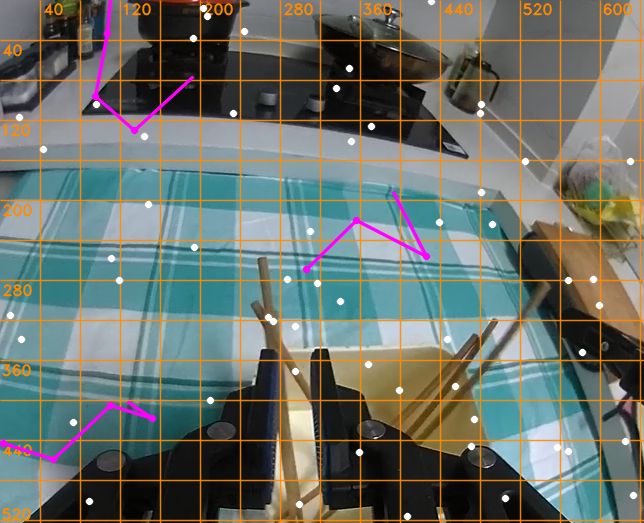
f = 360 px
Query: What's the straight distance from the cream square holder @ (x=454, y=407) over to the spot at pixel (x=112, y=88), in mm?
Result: ~741 mm
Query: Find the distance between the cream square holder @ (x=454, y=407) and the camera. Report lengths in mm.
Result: ~237 mm
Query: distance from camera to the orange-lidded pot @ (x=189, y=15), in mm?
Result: ~517 mm
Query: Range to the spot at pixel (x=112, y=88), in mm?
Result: ~553 mm
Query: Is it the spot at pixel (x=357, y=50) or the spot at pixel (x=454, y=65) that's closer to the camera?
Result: the spot at pixel (x=357, y=50)
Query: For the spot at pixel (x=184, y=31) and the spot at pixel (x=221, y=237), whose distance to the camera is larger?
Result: the spot at pixel (x=184, y=31)
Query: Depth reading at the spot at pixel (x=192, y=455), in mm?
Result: ~66 mm
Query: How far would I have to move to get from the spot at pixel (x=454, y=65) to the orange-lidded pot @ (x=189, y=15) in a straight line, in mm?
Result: ~853 mm
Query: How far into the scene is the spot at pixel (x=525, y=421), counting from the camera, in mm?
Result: ~374 mm
